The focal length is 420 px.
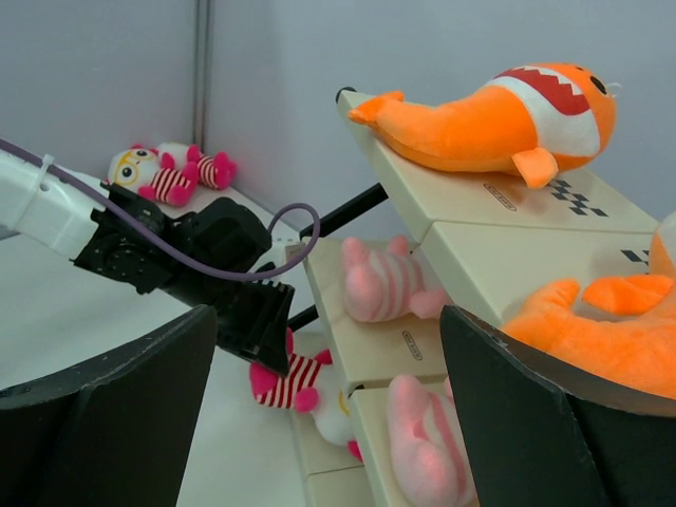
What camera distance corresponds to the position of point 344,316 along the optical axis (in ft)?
1.518

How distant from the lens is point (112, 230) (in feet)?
1.136

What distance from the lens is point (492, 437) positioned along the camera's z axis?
0.335ft

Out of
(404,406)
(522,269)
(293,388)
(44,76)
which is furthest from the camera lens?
(44,76)

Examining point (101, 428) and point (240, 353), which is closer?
point (101, 428)

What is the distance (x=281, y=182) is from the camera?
38.08 inches

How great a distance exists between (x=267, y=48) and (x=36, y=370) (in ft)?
2.295

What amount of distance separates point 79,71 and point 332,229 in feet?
1.924

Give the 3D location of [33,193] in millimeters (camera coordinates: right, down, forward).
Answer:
(-233, -48, 312)

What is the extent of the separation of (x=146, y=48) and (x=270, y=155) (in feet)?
1.070

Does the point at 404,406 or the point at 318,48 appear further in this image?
the point at 318,48

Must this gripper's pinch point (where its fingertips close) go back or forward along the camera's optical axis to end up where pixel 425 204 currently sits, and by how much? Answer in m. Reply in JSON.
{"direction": "forward", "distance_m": 0.129}

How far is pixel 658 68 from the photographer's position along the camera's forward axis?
0.513 metres

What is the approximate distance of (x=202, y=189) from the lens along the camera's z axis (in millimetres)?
989

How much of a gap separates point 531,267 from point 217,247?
27.4 centimetres

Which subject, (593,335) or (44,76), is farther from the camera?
(44,76)

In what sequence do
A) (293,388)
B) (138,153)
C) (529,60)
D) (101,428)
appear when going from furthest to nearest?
(138,153) → (529,60) → (293,388) → (101,428)

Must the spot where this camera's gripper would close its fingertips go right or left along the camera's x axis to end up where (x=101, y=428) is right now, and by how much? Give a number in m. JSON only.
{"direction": "left", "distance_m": 0.040}

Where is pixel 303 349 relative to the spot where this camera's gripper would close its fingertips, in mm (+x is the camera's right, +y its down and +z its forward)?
(-52, 129, 522)

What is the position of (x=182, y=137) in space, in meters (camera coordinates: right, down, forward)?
(-0.388, -0.298, 1.027)

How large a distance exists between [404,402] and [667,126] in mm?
513

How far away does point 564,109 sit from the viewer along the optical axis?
310 millimetres

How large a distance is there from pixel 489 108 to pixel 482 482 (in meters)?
0.271

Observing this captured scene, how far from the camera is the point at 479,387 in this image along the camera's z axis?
111mm

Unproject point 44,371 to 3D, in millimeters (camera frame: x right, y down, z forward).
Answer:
(-405, 158, 565)

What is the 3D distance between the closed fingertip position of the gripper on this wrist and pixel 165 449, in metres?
0.067

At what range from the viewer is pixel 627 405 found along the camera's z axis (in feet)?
0.214
